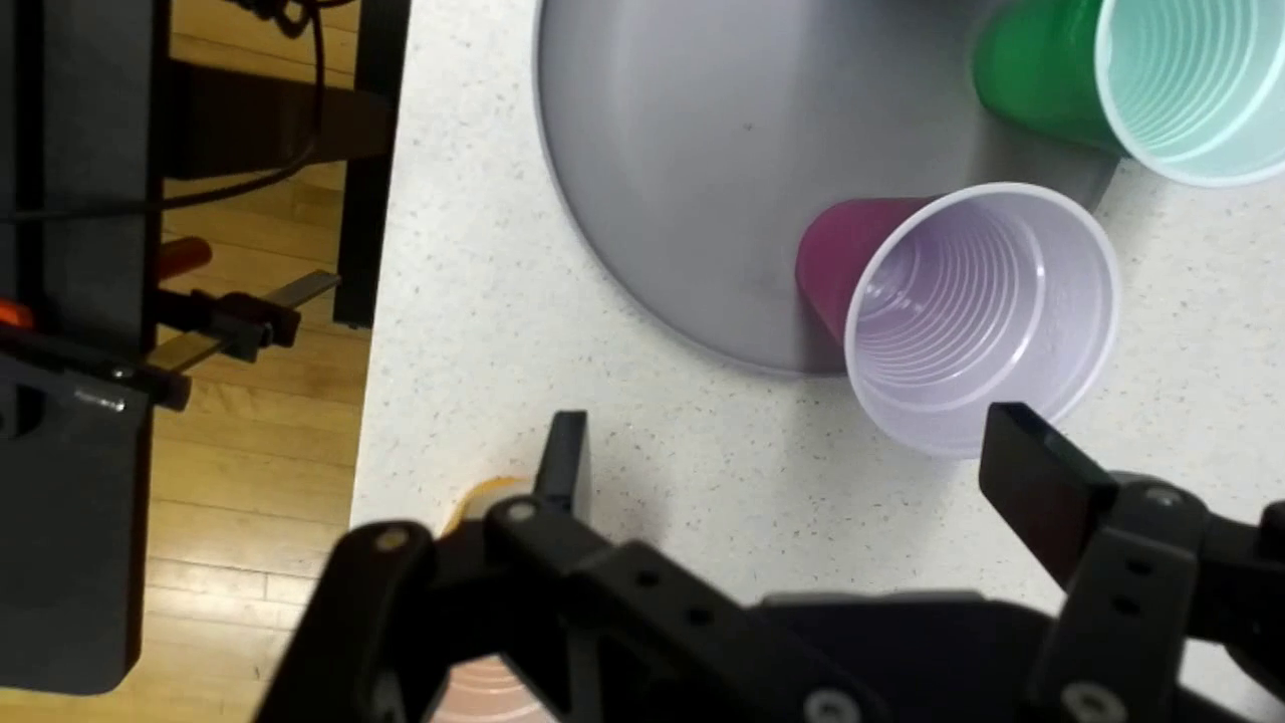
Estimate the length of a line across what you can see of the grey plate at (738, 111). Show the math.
True size ≈ 25.9 cm
Edges: (560, 186), (1105, 186)
Size in pixels = 1105 - 560 = 545 px
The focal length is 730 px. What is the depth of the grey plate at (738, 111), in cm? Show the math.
Depth = focal length · true size / size in pixels = 730 · 25.9 / 545 = 34.7 cm
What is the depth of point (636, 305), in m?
0.33
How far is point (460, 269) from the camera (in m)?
0.34
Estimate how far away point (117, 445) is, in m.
0.35
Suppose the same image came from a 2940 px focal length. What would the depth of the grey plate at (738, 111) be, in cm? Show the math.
Depth = focal length · true size / size in pixels = 2940 · 25.9 / 545 = 139.7 cm
